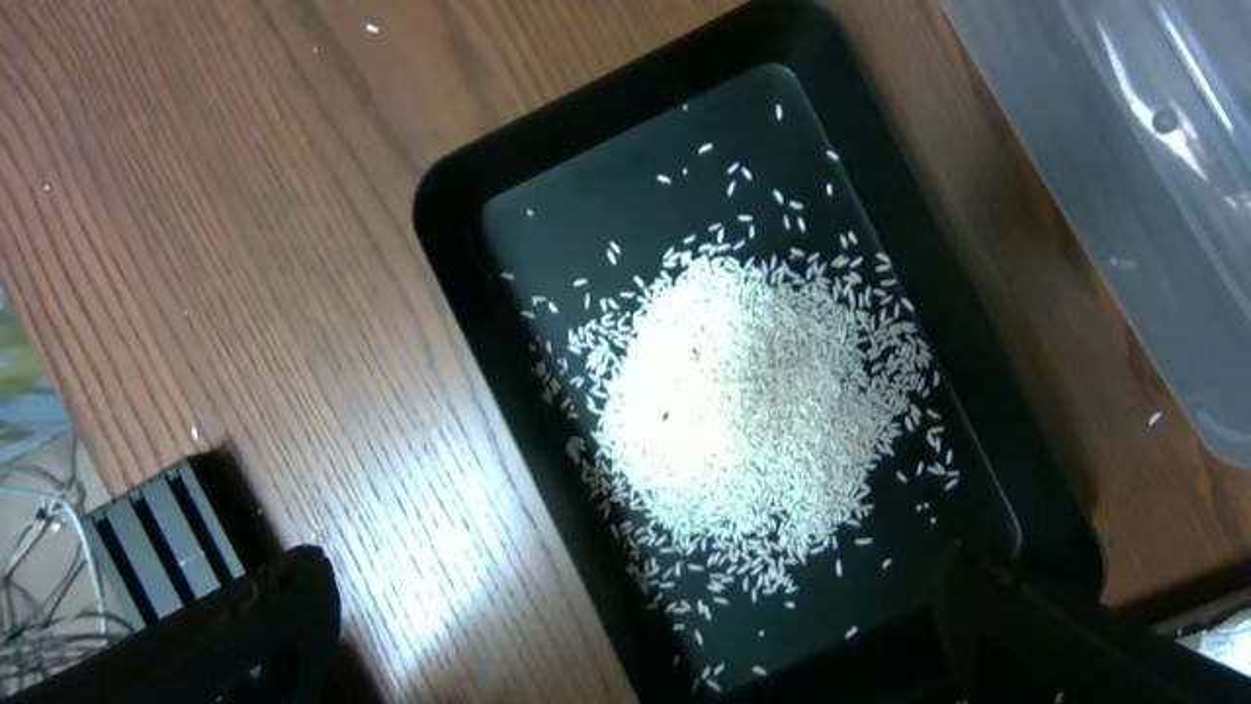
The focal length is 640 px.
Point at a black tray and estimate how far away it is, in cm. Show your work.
Pixel: (544, 192)
Edge pixels: (544, 494), (968, 287)
Apparent size = sqrt((968 - 544)**2 + (494 - 287)**2) = 472 px
Physical size ~ 19.8 cm
Depth = focal length * physical size / apparent size = 640 * 19.8 / 472 = 26.8 cm
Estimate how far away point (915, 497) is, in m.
0.280
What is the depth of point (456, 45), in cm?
29.4
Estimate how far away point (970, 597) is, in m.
0.082
